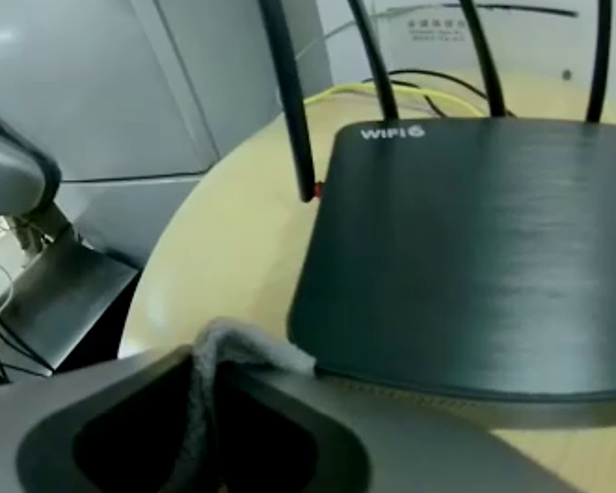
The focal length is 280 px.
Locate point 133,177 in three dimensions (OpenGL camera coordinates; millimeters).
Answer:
(-264, 105, -365)

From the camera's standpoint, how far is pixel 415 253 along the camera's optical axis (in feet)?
0.396

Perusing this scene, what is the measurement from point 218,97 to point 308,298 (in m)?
0.357

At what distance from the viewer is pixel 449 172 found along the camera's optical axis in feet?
0.498

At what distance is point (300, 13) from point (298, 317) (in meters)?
0.554

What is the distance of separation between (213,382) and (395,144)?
16.4cm

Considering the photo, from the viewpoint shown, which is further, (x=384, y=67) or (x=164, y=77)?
(x=164, y=77)

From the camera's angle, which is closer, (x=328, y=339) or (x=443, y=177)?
(x=328, y=339)

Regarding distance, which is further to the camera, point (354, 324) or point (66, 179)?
point (66, 179)

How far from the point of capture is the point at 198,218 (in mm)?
225

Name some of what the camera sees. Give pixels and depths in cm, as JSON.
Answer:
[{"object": "thin grey cloth", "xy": [205, 384], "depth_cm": 9.6}]

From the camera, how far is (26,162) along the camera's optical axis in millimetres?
62

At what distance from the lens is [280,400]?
3.04 inches

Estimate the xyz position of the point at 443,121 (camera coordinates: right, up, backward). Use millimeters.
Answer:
(97, 80, -186)

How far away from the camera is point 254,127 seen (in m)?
0.479

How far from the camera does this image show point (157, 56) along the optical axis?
0.222 m

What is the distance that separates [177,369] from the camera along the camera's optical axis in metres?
0.089

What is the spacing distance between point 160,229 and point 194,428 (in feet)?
1.374
